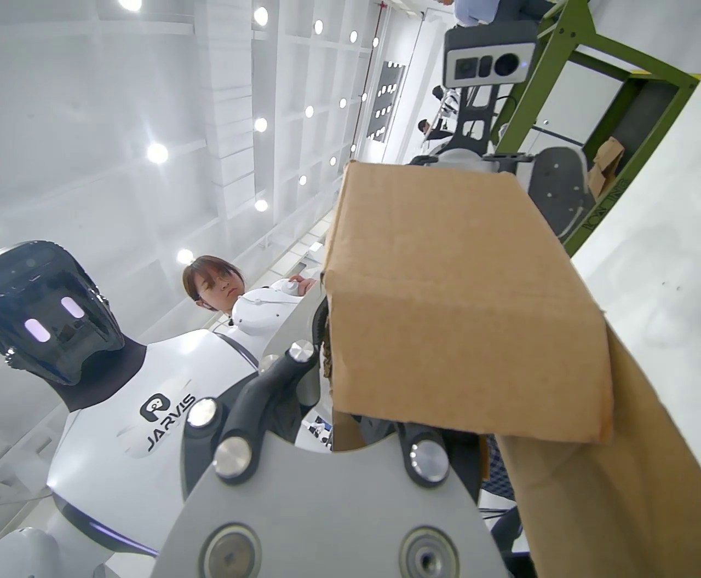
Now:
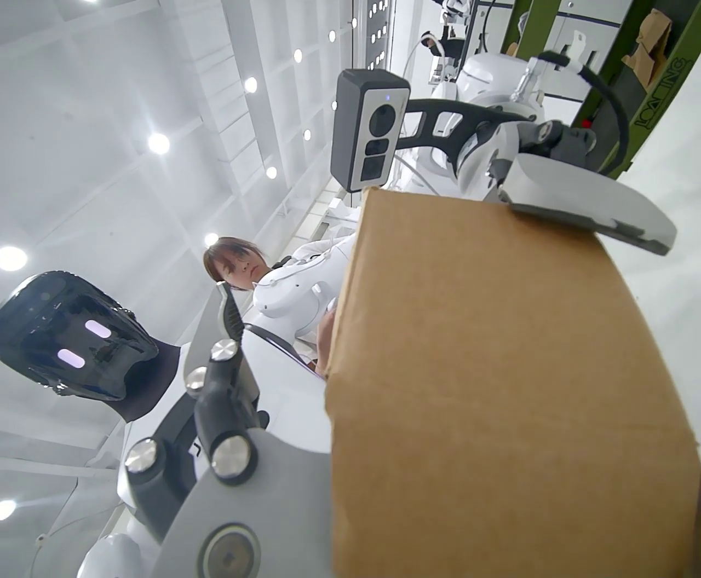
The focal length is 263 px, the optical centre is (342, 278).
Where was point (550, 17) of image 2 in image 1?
[525, 129]
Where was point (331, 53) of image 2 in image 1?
[338, 117]
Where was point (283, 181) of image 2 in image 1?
[271, 216]
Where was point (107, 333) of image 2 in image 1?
[80, 313]
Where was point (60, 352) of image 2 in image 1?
[28, 321]
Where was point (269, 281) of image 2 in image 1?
[254, 298]
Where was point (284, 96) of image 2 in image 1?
[289, 141]
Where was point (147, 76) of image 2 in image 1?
[164, 92]
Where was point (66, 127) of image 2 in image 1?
[70, 115]
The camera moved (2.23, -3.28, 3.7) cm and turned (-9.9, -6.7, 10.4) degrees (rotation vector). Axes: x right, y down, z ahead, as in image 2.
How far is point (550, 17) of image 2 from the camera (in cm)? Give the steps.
Match in image 1: (525, 129)
Lens distortion: too large to triangulate
Depth ~ 42.2 cm
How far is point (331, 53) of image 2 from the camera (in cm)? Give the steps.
Match in image 1: (338, 117)
Lens distortion: too large to triangulate
Depth ~ 489.4 cm
